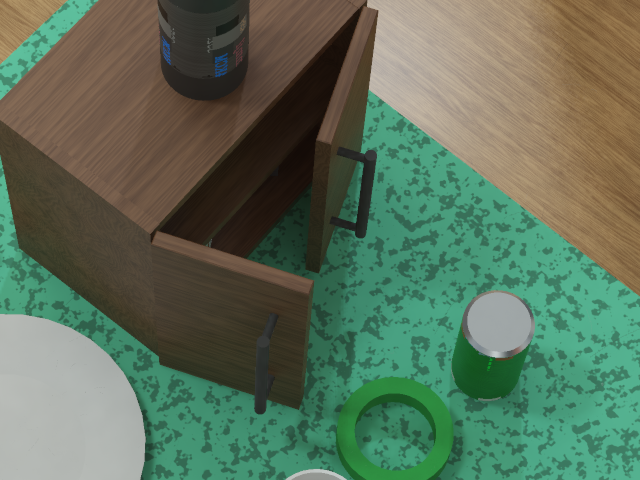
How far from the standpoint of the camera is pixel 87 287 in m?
2.138

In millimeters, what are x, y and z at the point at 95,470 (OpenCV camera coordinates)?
(-208, 213, 2096)

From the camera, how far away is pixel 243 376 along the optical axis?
6.895 feet

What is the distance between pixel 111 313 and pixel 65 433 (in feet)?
0.404

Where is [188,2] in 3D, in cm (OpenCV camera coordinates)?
(-10.4, -18.9, 180.0)

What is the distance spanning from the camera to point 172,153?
6.323ft

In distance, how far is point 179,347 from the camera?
2088 mm

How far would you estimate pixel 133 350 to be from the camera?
7.069 ft

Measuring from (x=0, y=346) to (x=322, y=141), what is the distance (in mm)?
408

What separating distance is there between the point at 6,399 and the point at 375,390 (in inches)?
13.62

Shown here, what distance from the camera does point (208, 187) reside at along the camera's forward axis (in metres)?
2.065

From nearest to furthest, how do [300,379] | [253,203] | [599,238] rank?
1. [300,379]
2. [253,203]
3. [599,238]

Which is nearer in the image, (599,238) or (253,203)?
(253,203)

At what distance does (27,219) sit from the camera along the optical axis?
210.2cm

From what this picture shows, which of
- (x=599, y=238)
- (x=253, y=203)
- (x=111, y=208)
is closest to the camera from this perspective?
(x=111, y=208)

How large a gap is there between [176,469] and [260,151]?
1.004ft

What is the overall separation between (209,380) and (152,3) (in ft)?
1.233

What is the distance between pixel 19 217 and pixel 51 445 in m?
0.214

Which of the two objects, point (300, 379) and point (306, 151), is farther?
point (306, 151)

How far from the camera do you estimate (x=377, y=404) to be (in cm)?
214.0

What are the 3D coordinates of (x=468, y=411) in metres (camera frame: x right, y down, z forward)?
(0.140, 0.162, 2.143)

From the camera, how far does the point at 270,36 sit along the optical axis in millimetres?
1977
